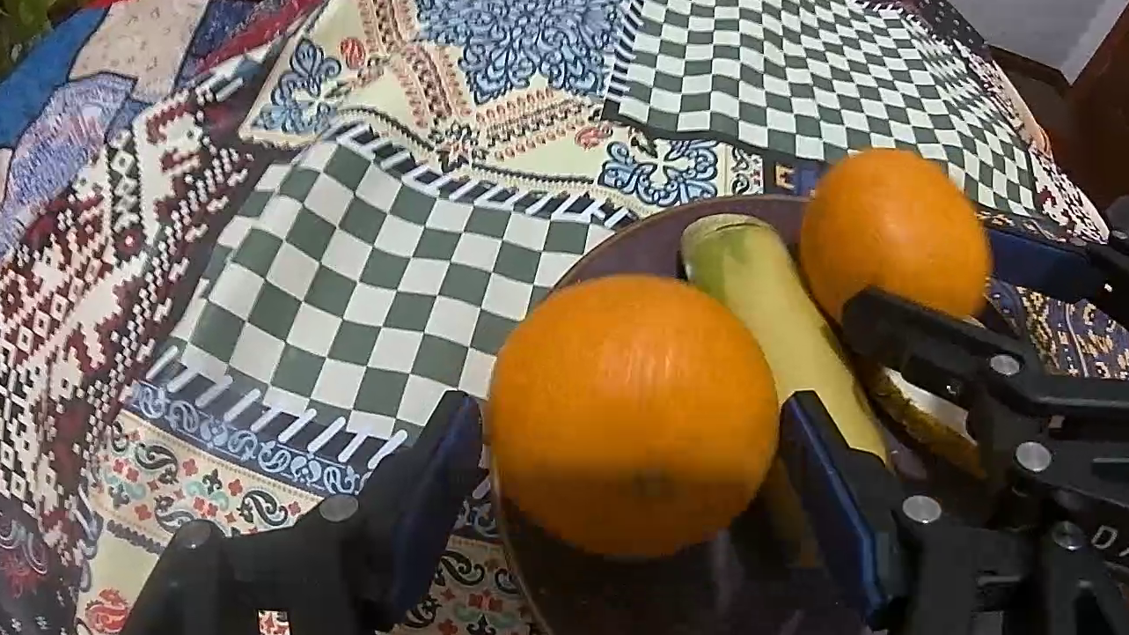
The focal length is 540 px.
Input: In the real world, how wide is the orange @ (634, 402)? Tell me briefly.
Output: It measures about 5.8 centimetres.
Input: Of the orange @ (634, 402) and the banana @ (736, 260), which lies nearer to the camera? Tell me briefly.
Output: I'd say the orange.
